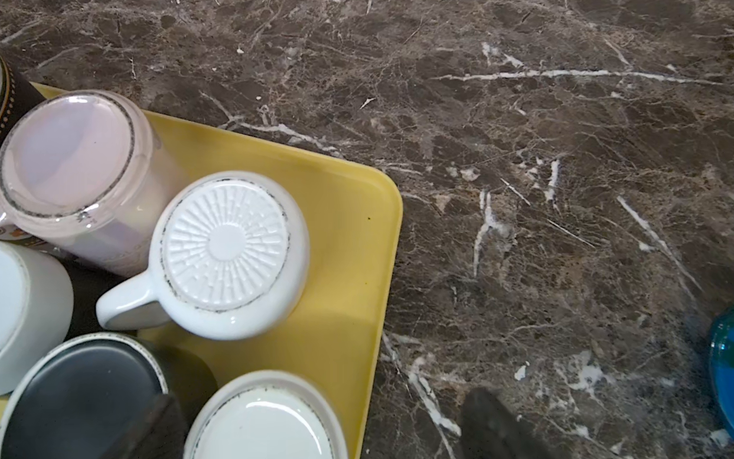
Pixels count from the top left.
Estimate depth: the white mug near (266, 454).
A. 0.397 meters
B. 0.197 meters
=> B
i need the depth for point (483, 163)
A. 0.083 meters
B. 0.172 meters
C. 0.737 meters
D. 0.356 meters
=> D
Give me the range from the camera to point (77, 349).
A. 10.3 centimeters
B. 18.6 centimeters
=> B
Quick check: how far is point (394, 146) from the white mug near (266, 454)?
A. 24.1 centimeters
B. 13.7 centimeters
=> A
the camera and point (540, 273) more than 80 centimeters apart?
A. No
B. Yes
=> A
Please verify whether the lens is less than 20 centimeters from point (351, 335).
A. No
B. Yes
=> A
